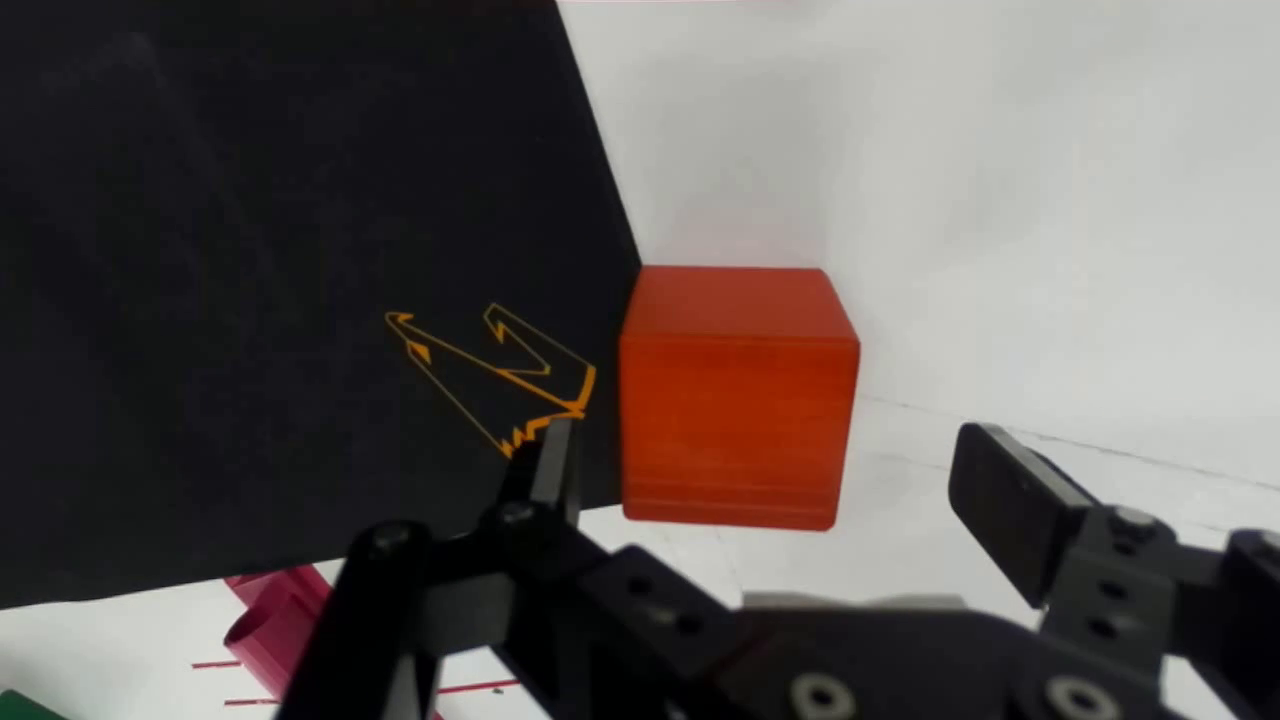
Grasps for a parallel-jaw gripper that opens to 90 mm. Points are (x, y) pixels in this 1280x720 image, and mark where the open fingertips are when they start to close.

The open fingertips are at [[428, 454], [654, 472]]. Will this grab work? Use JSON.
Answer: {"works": false, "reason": "finger_hits_object"}

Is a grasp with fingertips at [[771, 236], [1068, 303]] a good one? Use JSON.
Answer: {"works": false, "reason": "slips"}

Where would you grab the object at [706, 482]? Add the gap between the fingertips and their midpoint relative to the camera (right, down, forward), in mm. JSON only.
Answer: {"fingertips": [[594, 373], [880, 385]], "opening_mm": 73, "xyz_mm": [24, 4, 189]}

